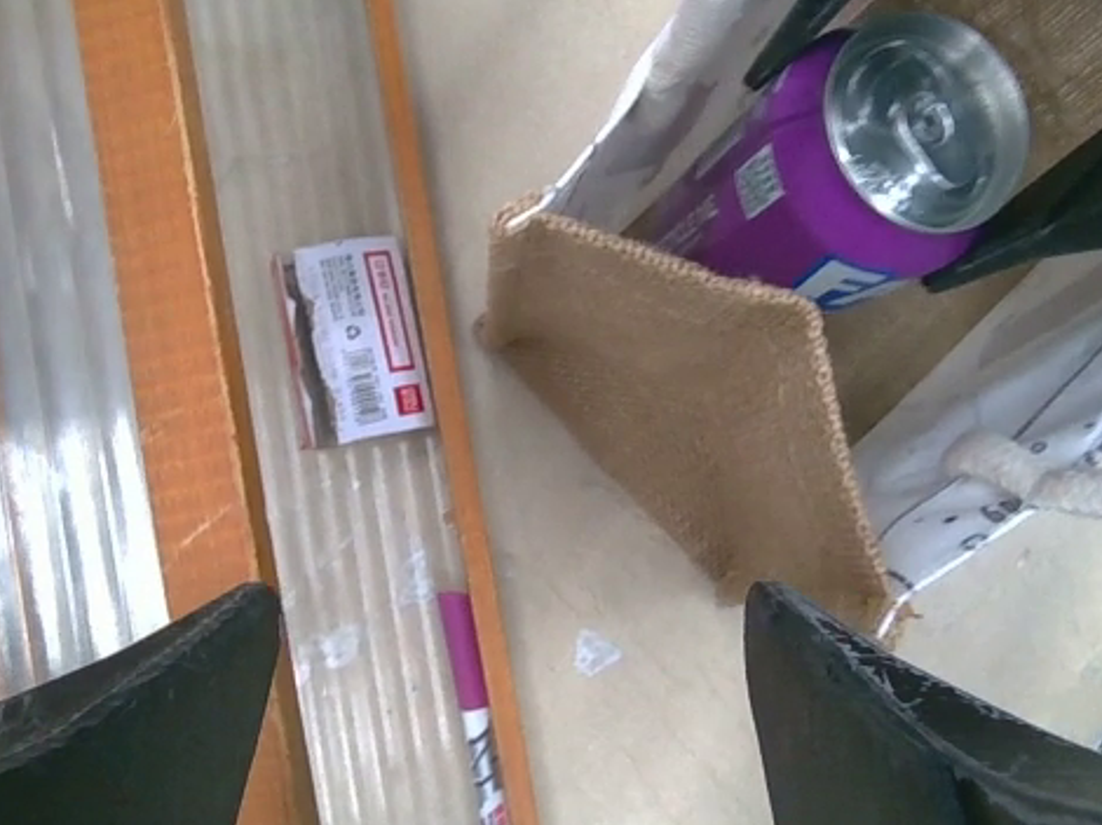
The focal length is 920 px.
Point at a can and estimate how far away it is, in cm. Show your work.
Location: (864, 174)
Endpoints: (765, 94), (944, 266)
Apparent size = sqrt((944 - 765)^2 + (266 - 94)^2) = 248 px
Physical size: about 6.1 cm
Depth = focal length * physical size / apparent size = 920 * 6.1 / 248 = 22.6 cm
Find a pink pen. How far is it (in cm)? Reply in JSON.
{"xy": [458, 615], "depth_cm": 31.5}
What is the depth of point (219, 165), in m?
0.33
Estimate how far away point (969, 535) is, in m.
0.20
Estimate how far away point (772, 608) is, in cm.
13.3
